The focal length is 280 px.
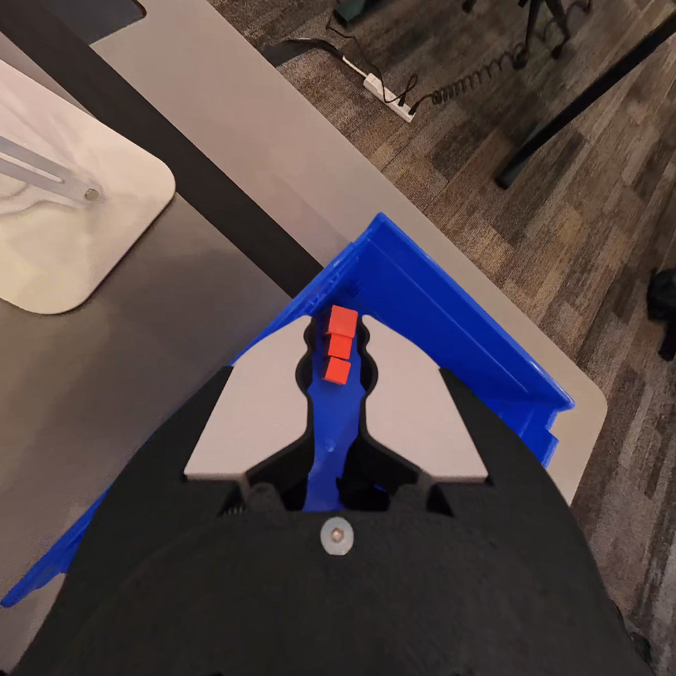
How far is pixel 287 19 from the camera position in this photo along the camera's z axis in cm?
121.0

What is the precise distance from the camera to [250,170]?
29.0 centimetres

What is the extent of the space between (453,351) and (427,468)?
0.720ft

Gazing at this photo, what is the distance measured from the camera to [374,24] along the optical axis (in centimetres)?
133.8

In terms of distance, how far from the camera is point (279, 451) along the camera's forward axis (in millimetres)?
68

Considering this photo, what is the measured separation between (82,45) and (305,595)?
17.63 inches

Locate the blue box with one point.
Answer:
[439,311]

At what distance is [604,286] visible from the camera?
1.490m

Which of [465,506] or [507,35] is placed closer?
[465,506]

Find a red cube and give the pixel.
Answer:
(343, 321)

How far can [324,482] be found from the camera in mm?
258

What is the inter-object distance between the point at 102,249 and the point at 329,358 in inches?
8.38

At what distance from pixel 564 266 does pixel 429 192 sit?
2.650ft

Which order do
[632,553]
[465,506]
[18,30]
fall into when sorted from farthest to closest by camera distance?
[632,553]
[18,30]
[465,506]

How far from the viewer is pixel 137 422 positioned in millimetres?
228

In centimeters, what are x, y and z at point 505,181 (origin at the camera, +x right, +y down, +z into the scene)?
(80.6, -75.0, 136.3)

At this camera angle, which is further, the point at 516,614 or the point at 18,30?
the point at 18,30

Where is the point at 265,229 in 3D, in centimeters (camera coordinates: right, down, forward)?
(-7.2, -10.9, 28.4)

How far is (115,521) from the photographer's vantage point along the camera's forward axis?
0.178ft
